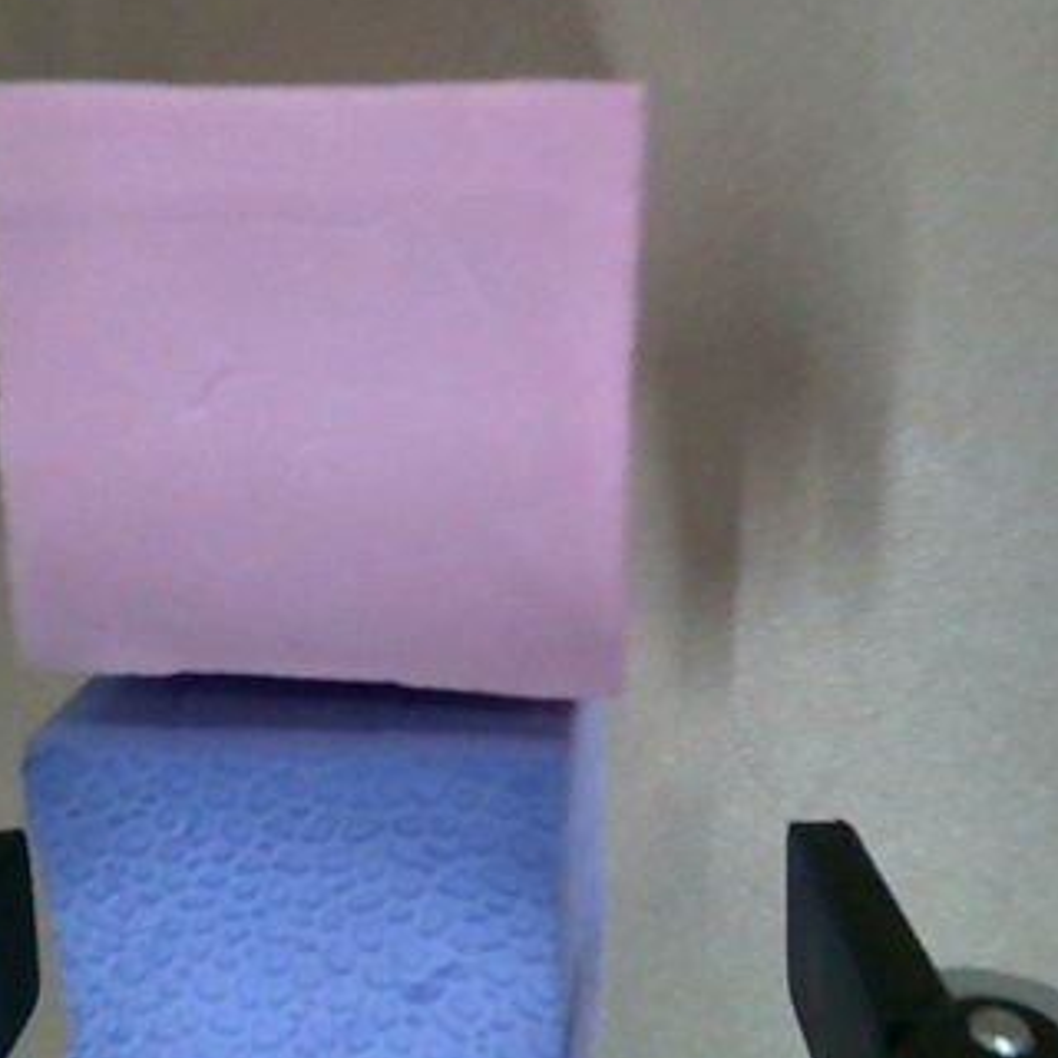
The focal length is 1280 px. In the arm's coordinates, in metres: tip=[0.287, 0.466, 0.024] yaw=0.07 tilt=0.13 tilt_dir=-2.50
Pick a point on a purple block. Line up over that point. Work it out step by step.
Purple block: at (325, 891)
Going straight down, the gripper lands at: (412, 841)
Gap right in the image ≈ -0.003 m
Gap up in the image ≈ 0.015 m, after correcting for the viewing angle (in raw pixels, the point is below the landing spot)
Image right, in the arm's axes = (cos(yaw), sin(yaw)) = (cos(0.07), sin(0.07)) = (0.998, 0.070)
Image up, in the arm's axes = (-sin(yaw), cos(yaw)) = (-0.070, 0.998)
Move = gap right × image right + gap up × image up = -0.003 × (0.998, 0.070) + 0.015 × (-0.070, 0.998) = (-0.004, 0.015) m
Goal = tip + move = (0.287, 0.466) + (-0.004, 0.015) = (0.283, 0.481) m
Distance to move = √((-0.004)² + 0.015²) = 0.016 m
Lined up before moving (within 0.02 m)? 0.016 < 0.02, so yes
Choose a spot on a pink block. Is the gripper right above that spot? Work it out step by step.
Pink block: at (315, 328)
Going straight down, the gripper lands at: (412, 841)
Gap right in the image ≈ -0.002 m
Gap up in the image ≈ 0.071 m
Image right, in the arm's axes = (cos(yaw), sin(yaw)) = (cos(0.07), sin(0.07)) = (0.998, 0.070)
Image up, in the arm's axes = (-sin(yaw), cos(yaw)) = (-0.070, 0.998)
Move = gap right × image right + gap up × image up = -0.002 × (0.998, 0.070) + 0.071 × (-0.070, 0.998) = (-0.007, 0.071) m
Goal = tip + move = (0.287, 0.466) + (-0.007, 0.071) = (0.280, 0.537) m
Distance to move = √((-0.007)² + 0.071²) = 0.071 m
Lined up (within 0.02 m)? 0.071 ≥ 0.02, so no
